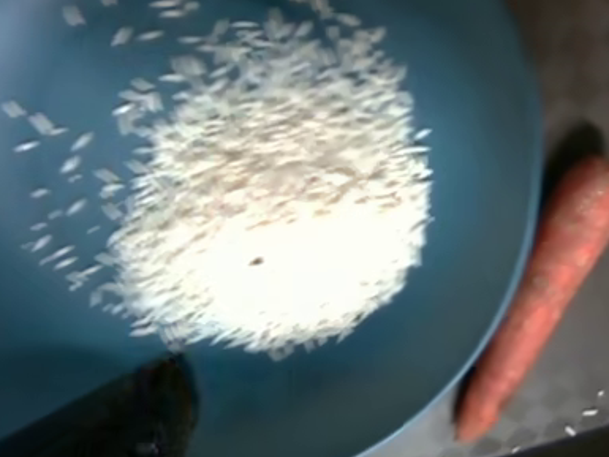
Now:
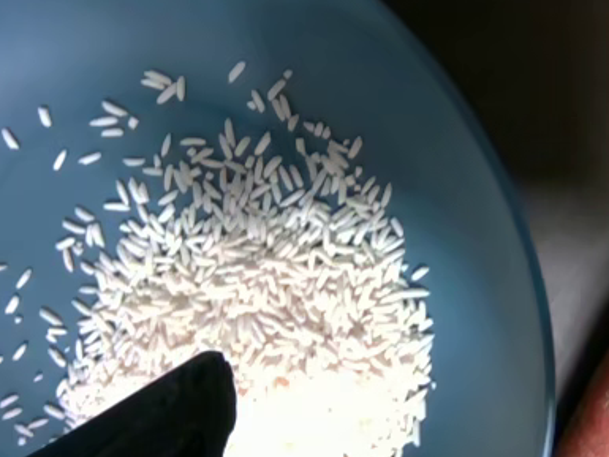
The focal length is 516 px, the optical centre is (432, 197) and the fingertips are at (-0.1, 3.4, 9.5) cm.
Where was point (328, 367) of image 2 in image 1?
[358, 201]
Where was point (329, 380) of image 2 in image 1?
[359, 210]
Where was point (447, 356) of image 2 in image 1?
[446, 195]
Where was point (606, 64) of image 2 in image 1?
out of view
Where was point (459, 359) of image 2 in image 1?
[457, 196]
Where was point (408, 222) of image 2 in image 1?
[415, 93]
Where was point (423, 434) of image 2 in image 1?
[424, 257]
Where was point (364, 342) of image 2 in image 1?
[383, 183]
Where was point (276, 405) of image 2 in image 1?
[315, 231]
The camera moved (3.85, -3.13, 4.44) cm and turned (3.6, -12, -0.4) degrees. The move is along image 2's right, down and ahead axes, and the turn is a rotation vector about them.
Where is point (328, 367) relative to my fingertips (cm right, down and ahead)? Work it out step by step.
In image 1: (358, 201)
Lens distortion: small
Corrected for the turn = (358, 201) rotated by (-3.6, 12, 0.4) degrees = (466, 233)
Disparity in x = 466 - 328 = 138 px
Pixels from centre = 466 - 432 = 34 px
Depth = (focal length · move right - pixels from centre · move ahead) / disparity = (516 · 3.85 - 34 · 4.44) / 138 = (1986.6 - 150.96) / 138 = 1835.64 / 138 = 13.3 cm
Right of the camera = (x - centre x) · depth / focal length = (328 - 432) · 13.3 / 516 = -2.7 cm
Down from the camera = (y - centre y) · depth / focal length = (367 - 197) · 13.3 / 516 = 4.4 cm
Offset = (right, down, depth) - fingertips = (-2.7, 4.4, 13.3) - (-0.1, 3.4, 9.5) = (-2.6, 1.0, 3.8) cm
Between the fingers? no
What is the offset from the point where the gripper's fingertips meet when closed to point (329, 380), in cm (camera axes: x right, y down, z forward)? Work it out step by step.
In image 1: (359, 210)
Lens distortion: small
Corrected for the turn = (359, 210) rotated by (-3.6, 12, 0.4) degrees = (467, 242)
Disparity in x = 467 - 329 = 138 px
Pixels from centre = 467 - 432 = 35 px
Depth = (focal length · move right - pixels from centre · move ahead) / disparity = (516 · 3.85 - 35 · 4.44) / 138 = (1986.6 - 155.4) / 138 = 1831.2 / 138 = 13.3 cm
Right of the camera = (x - centre x) · depth / focal length = (329 - 432) · 13.3 / 516 = -2.7 cm
Down from the camera = (y - centre y) · depth / focal length = (380 - 197) · 13.3 / 516 = 4.7 cm
Offset = (right, down, depth) - fingertips = (-2.7, 4.7, 13.3) - (-0.1, 3.4, 9.5) = (-2.6, 1.3, 3.8) cm
Between the fingers? no
